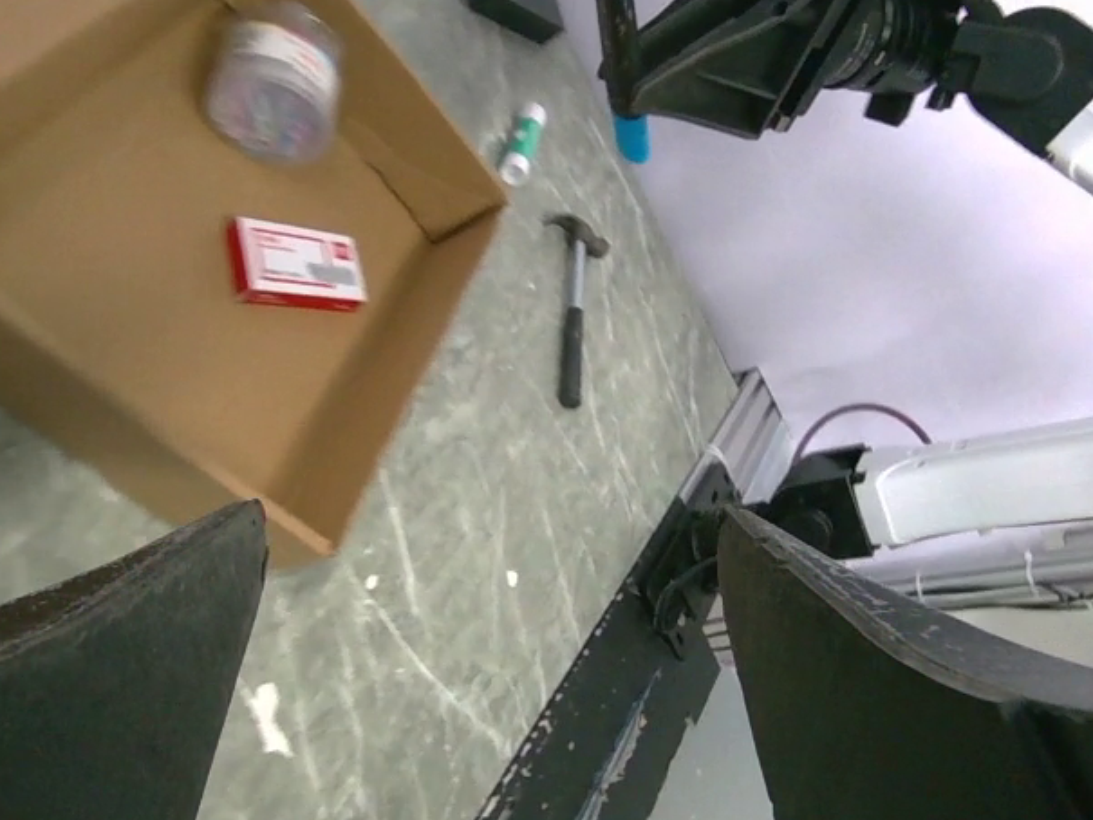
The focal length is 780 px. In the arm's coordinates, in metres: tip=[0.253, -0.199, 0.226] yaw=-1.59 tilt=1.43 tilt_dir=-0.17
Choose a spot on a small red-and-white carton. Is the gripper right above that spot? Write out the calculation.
Small red-and-white carton: pixel (295, 262)
Where the gripper would land: (64, 658)
Offset right in the image ≈ 0.048 m
Offset up in the image ≈ 0.197 m
Image right, in the arm's axes = (cos(yaw), sin(yaw)) = (cos(-1.59), sin(-1.59)) = (-0.019, -1.000)
Image up, in the arm's axes = (-sin(yaw), cos(yaw)) = (1.000, -0.019)
Move = offset right * image right + offset up * image up = 0.048 * (-0.019, -1.000) + 0.197 * (1.000, -0.019) = (0.196, -0.052) m
Goal = tip + move = (0.253, -0.199) + (0.196, -0.052) = (0.449, -0.251) m
Distance to move = sqrt(0.196^2 + (-0.052)^2) = 0.203 m
Lined up (within 0.02 m)? 0.203 >= 0.02, so no
